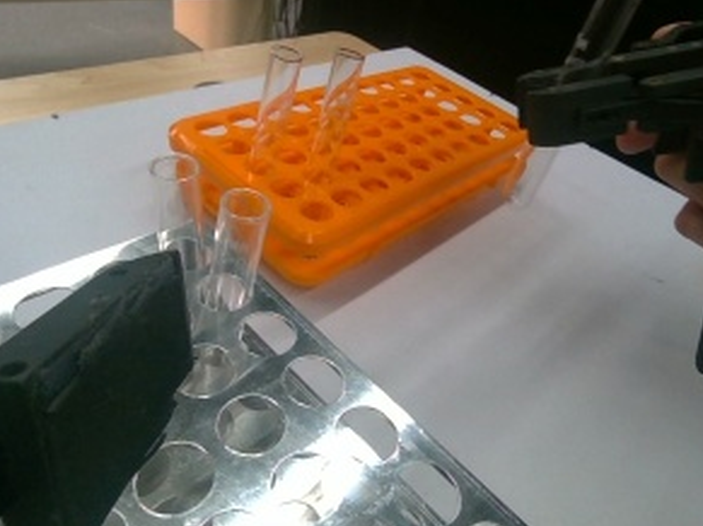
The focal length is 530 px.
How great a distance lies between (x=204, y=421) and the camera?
14.8cm

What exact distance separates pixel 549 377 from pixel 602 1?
184 millimetres

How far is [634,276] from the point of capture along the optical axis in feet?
1.187

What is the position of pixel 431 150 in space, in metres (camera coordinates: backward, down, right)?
(-0.342, -0.074, 0.053)

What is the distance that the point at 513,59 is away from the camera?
1.159 m

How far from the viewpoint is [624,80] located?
193 millimetres

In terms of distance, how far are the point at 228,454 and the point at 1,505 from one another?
0.085 m

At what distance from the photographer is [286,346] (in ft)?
0.565

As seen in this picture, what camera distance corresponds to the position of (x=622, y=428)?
0.261m

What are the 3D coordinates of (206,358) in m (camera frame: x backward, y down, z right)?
(-0.163, 0.029, -0.044)

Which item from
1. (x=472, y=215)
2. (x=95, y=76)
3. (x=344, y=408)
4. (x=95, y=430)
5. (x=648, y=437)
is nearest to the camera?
(x=95, y=430)

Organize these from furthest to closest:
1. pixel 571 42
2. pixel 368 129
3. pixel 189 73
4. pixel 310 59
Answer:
pixel 571 42, pixel 310 59, pixel 189 73, pixel 368 129

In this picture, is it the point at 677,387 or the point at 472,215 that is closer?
the point at 677,387

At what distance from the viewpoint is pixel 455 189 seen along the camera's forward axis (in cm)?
35.6

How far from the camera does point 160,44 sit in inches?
81.66

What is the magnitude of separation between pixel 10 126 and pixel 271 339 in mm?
291

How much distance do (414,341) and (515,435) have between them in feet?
0.229

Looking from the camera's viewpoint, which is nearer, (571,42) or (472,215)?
(472,215)

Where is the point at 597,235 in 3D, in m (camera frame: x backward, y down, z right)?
(-0.394, -0.022, 0.192)

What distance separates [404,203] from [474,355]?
9.4 centimetres

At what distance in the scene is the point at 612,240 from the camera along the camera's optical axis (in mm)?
392

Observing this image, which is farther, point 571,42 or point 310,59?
point 571,42

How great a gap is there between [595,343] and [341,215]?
170mm
